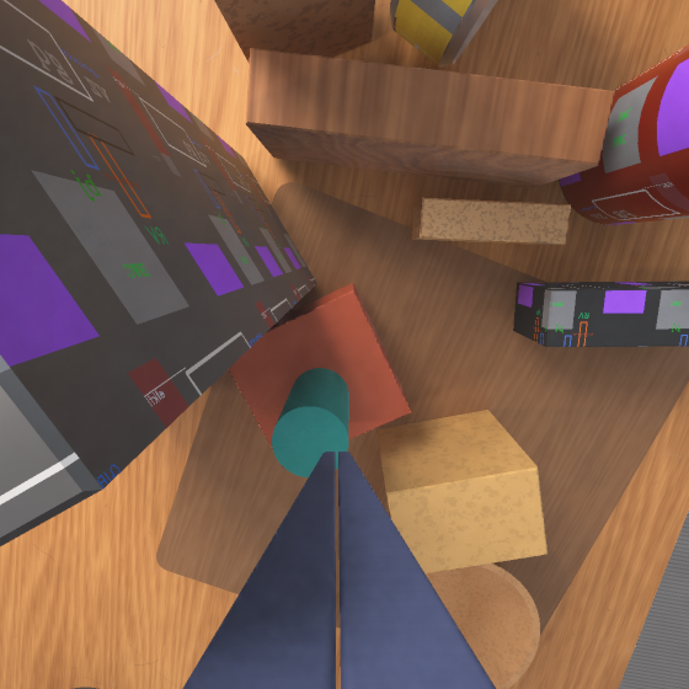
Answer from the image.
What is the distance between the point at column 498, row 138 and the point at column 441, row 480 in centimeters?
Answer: about 14.7 centimeters
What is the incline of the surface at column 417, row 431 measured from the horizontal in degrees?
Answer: about 90 deg
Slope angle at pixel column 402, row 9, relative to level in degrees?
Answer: about 78 deg
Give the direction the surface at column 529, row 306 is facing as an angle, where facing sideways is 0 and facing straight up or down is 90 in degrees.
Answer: about 0 deg
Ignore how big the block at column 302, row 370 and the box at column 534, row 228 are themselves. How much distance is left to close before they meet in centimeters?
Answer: about 4.1 centimeters
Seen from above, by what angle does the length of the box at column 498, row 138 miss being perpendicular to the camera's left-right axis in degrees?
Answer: about 88 deg
